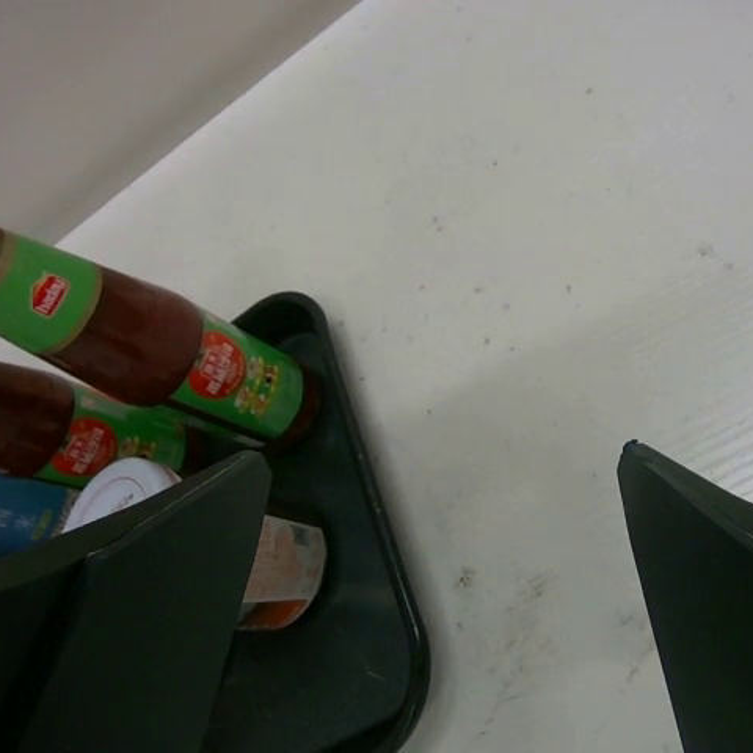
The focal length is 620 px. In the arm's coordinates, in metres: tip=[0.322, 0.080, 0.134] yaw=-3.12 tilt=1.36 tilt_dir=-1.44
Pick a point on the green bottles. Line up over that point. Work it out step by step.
Green bottles: pixel (130, 338)
Where the gripper would land: (594, 545)
Gap right in the picture ~ -0.139 m
Gap up in the picture ~ 0.074 m
Picture right, in the arm's axes = (cos(yaw), sin(yaw)) = (cos(-3.12), sin(-3.12)) = (-1.000, -0.022)
Picture up, in the arm's axes = (-sin(yaw), cos(yaw)) = (0.022, -1.000)
Move = gap right * picture right + gap up * picture up = -0.139 * (-1.000, -0.022) + 0.074 * (0.022, -1.000) = (0.141, -0.071) m
Target = tip + move = (0.322, 0.080) + (0.141, -0.071) = (0.463, 0.009) m
Distance to move = sqrt(0.141**2 + (-0.071)**2) = 0.158 m
Lined up already (within 0.02 m)? 0.158 >= 0.02, so no
